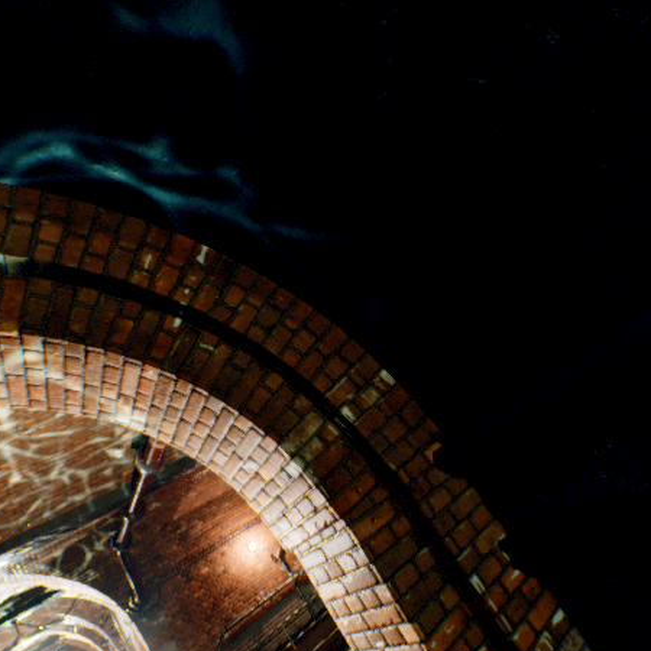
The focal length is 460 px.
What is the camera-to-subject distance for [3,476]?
4772 millimetres

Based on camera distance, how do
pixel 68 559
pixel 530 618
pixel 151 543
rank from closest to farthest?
pixel 530 618, pixel 68 559, pixel 151 543

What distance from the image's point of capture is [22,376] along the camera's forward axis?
7.17ft

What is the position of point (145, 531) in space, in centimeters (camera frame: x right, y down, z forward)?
(-383, 441, 946)

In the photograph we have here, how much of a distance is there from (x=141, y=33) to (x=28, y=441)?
4312 millimetres

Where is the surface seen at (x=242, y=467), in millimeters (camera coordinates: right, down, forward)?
(-450, 776, 2428)

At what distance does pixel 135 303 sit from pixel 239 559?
34.7 feet

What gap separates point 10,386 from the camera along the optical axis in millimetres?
2235

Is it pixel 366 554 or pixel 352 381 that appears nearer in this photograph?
pixel 366 554

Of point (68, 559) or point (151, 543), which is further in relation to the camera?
point (151, 543)

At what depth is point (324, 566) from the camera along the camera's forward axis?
2.30 m

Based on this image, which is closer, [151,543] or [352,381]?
[352,381]

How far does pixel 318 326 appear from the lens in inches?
96.4

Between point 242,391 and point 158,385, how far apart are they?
406 mm

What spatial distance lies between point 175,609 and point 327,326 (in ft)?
33.5

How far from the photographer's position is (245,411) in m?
2.15

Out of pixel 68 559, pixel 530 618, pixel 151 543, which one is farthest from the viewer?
pixel 151 543

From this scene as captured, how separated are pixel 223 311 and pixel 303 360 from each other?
1.49 ft

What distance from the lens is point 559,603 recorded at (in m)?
2.07

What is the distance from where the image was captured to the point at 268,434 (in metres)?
2.13

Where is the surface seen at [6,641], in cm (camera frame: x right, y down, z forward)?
(-854, 847, 1166)

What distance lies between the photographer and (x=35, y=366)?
214 centimetres

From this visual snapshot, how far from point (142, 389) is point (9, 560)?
540 centimetres
